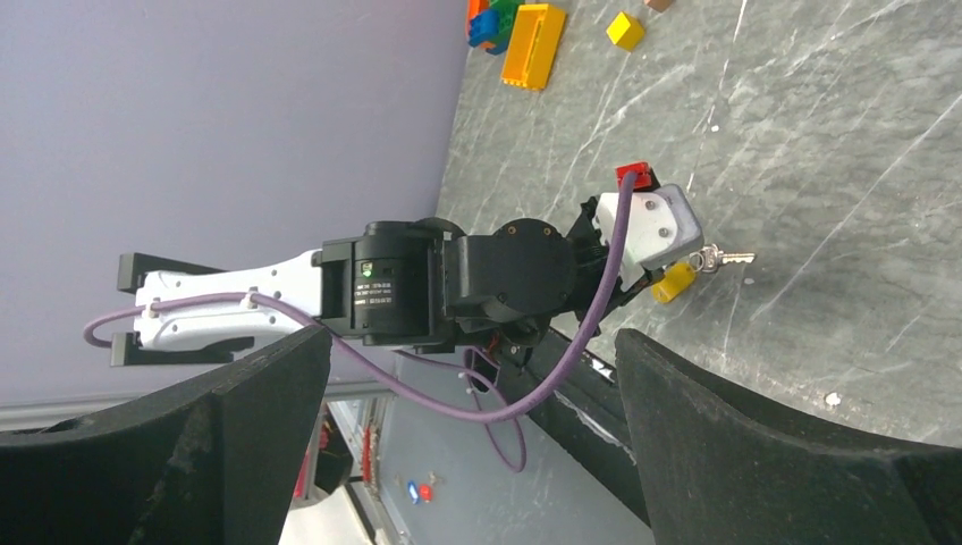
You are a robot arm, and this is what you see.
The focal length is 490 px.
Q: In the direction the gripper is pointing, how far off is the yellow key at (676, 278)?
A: 21.0 cm forward.
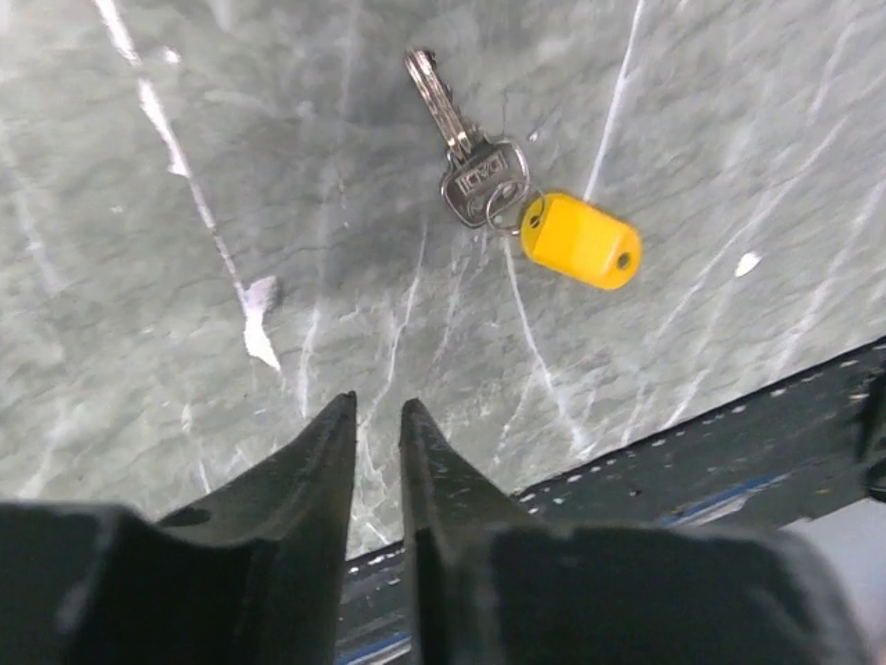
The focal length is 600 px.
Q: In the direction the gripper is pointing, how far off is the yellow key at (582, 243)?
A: 5.9 cm forward.
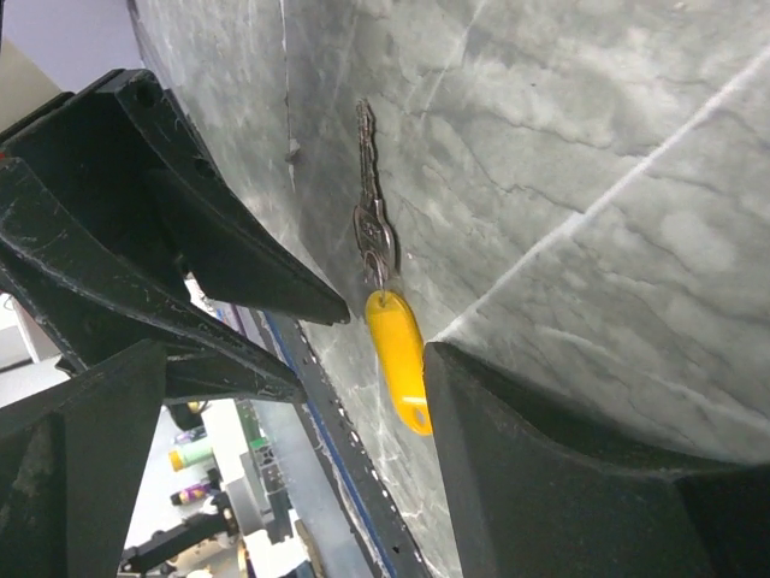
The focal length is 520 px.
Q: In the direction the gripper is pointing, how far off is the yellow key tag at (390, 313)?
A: 1.9 cm forward.
